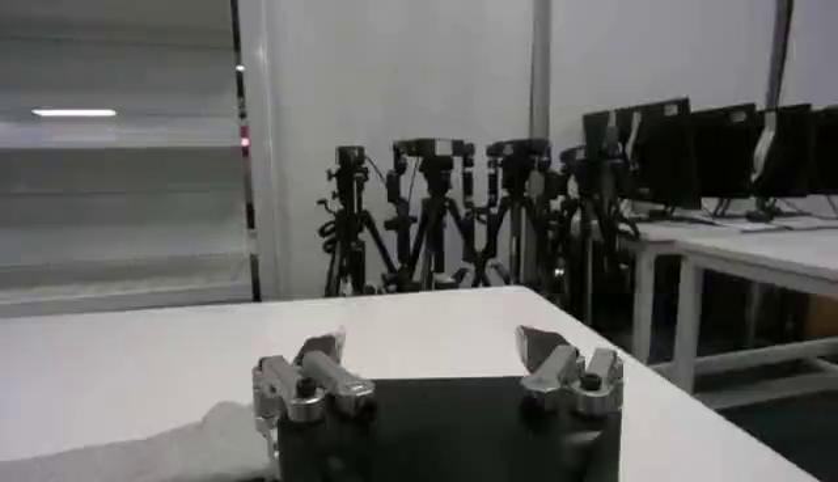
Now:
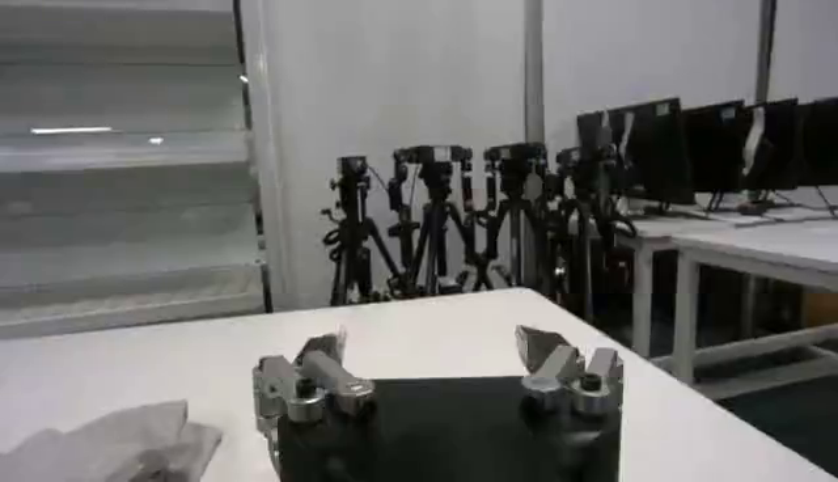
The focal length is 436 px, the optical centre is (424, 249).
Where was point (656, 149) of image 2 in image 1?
[663, 151]
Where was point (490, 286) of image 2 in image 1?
[488, 284]
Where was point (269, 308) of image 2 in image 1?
[257, 297]
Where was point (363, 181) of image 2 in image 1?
[360, 172]
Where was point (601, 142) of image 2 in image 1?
[607, 141]
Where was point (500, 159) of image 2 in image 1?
[503, 155]
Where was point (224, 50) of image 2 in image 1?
[220, 33]
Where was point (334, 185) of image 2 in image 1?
[331, 175]
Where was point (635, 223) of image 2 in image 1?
[639, 226]
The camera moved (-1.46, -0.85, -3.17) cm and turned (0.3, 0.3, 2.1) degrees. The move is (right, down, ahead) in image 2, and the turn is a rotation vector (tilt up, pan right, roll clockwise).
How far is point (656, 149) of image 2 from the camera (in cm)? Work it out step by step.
In image 1: (663, 151)
Lens distortion: small
Without the rotation = (663, 151) rotated by (-0.3, -0.3, -2.1) degrees = (656, 145)
Shift in y = 145 - 149 = -4 px, too small to triangulate
Depth ≈ 147.7 cm
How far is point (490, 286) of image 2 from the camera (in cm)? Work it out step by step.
In image 1: (488, 284)
Lens distortion: small
Without the rotation = (488, 284) rotated by (-0.3, -0.3, -2.1) degrees = (487, 284)
Shift in x = 487 - 490 = -3 px, too small to triangulate
Depth ≈ 144.8 cm
